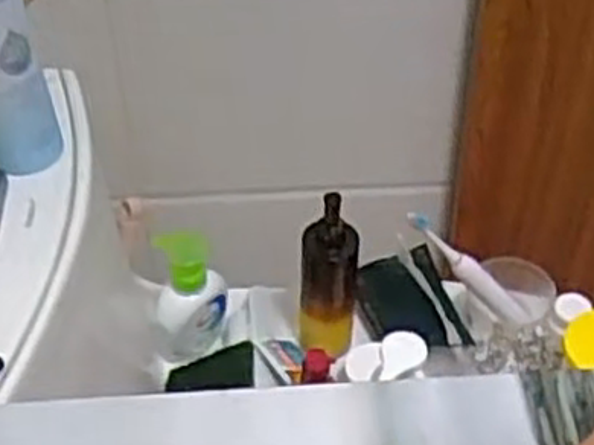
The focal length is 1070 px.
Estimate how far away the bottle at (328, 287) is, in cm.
104.2
